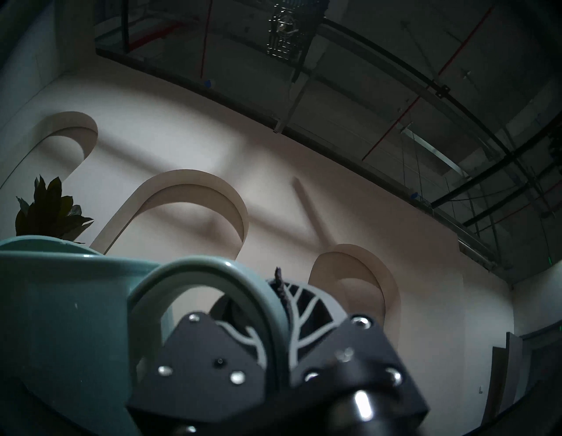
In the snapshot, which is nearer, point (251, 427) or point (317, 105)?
point (251, 427)

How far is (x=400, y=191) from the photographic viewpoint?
221.9 cm

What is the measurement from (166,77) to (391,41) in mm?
2970

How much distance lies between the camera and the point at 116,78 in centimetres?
175.1

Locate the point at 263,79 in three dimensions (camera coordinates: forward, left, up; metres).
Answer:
(3.163, 0.221, 2.142)

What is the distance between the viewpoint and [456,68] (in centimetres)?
246.4

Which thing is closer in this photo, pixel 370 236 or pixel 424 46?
pixel 370 236

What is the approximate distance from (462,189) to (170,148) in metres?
2.477

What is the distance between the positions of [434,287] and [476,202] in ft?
9.534

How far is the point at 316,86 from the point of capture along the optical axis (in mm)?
3161

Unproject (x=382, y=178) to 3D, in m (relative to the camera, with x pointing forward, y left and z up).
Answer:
(2.197, -1.109, 0.408)

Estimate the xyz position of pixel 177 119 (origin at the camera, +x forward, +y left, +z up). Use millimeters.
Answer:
(1732, 858, 834)

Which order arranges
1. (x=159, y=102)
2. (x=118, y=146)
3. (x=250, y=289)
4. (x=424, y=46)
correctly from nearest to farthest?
(x=250, y=289) < (x=118, y=146) < (x=159, y=102) < (x=424, y=46)

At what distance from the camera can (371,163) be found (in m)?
3.538

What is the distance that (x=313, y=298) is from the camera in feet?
0.308

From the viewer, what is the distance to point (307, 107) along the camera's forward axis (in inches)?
129.01

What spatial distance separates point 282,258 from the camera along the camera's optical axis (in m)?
1.429

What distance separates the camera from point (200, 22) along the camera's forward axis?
278.5 cm

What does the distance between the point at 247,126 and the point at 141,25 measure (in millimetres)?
3006

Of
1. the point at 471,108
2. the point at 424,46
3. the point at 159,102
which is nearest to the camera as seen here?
the point at 159,102

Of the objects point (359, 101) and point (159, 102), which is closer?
point (159, 102)

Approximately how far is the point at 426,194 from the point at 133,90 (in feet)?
13.751

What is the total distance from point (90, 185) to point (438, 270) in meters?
2.947
